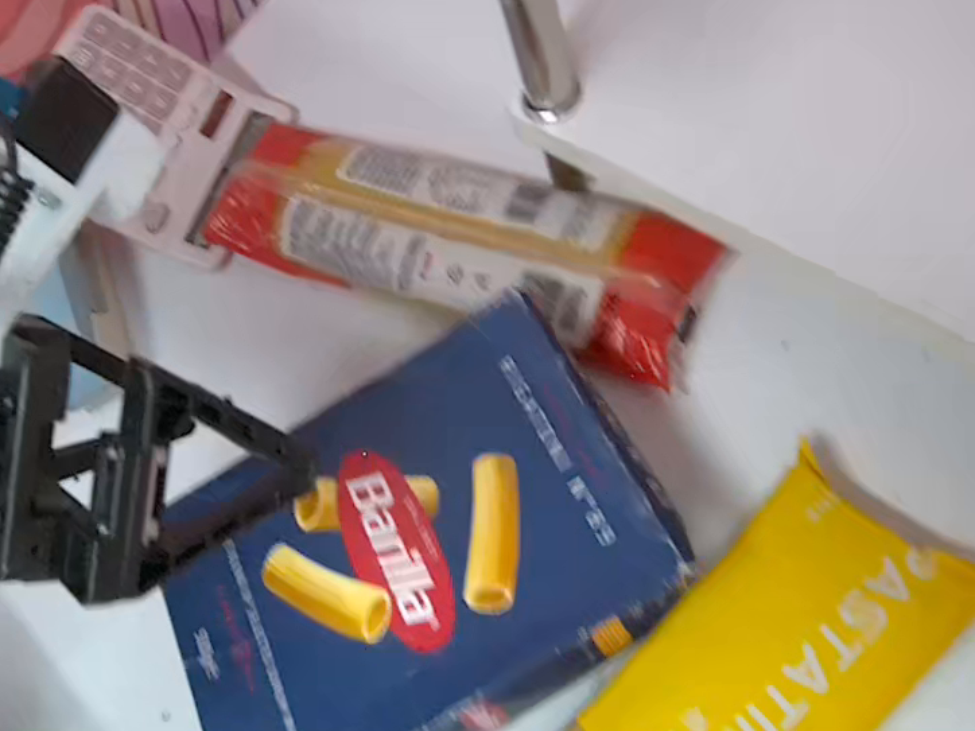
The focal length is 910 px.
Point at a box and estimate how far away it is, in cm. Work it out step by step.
Location: (387, 617)
Endpoints: (197, 706), (622, 436)
Size in pixels = sqrt((622 - 197)^2 + (706 - 436)^2) = 504 px
Real size: about 19.9 cm
Distance = focal length * real size / size in pixels = 910 * 19.9 / 504 = 35.9 cm
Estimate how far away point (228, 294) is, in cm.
55.0
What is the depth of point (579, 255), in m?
0.451
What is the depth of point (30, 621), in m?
0.495
